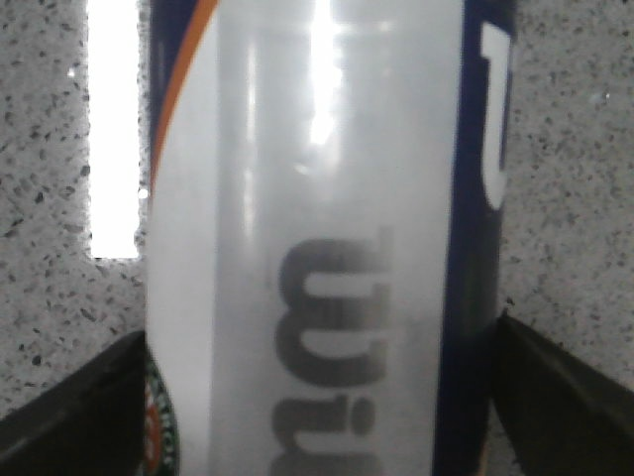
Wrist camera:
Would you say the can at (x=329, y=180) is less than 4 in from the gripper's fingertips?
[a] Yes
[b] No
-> [a]
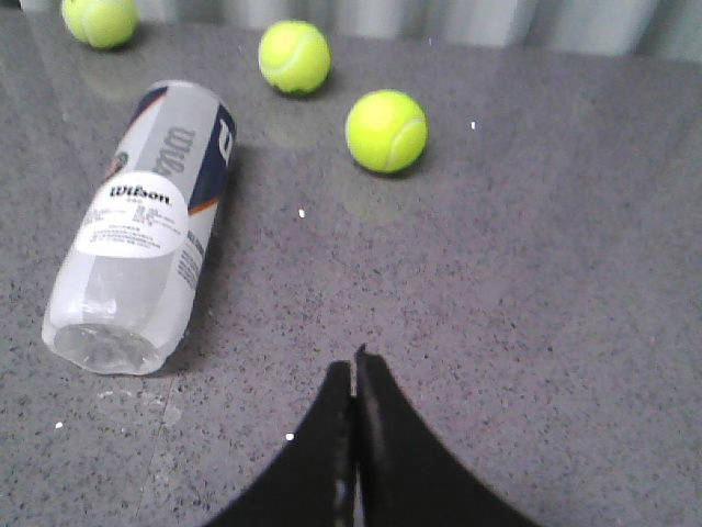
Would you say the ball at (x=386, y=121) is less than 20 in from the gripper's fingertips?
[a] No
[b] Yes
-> [b]
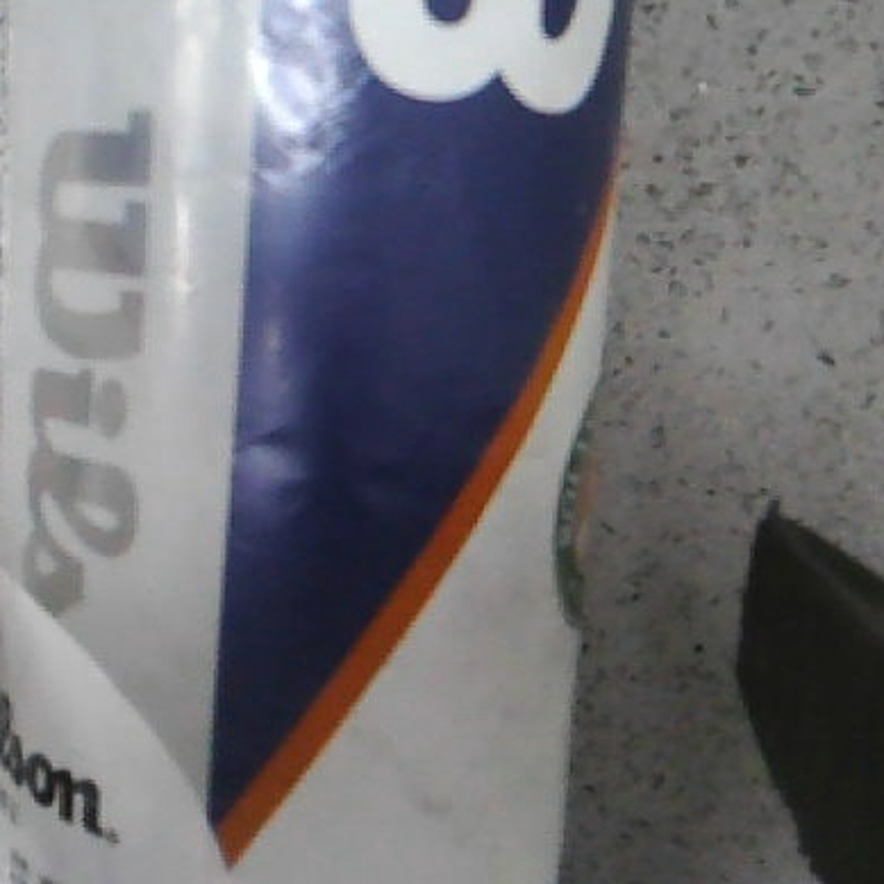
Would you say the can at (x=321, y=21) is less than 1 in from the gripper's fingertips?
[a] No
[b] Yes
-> [a]
